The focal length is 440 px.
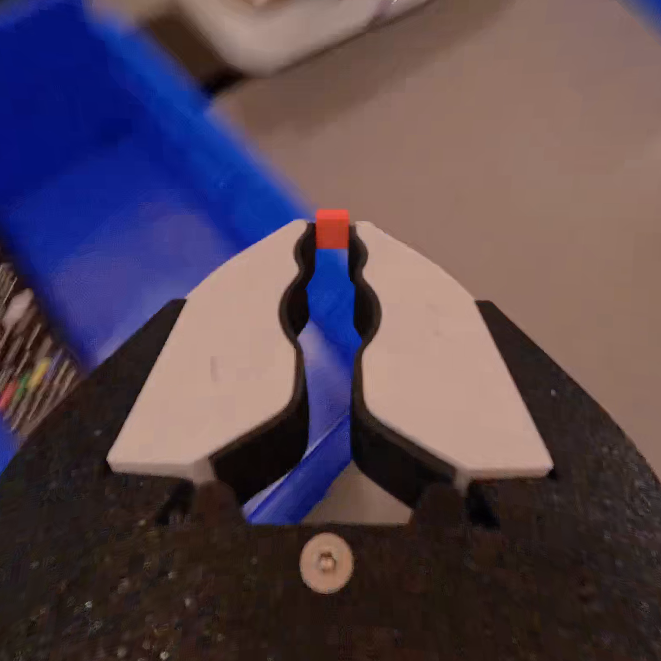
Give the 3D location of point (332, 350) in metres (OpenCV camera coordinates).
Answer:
(0.002, 0.009, 0.274)

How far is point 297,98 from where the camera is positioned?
0.33 metres

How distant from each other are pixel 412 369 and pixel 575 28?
0.47 metres

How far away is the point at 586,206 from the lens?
0.32 m

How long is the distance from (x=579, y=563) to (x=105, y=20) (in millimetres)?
295

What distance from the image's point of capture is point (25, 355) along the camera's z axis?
244 mm

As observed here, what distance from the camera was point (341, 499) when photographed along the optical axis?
0.854ft

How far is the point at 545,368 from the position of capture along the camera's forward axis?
8.0 centimetres

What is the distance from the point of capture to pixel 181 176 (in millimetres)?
285

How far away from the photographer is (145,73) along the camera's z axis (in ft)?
0.69

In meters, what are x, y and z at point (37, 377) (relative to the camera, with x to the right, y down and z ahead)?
(-0.157, 0.022, 0.242)

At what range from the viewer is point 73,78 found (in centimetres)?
25.1
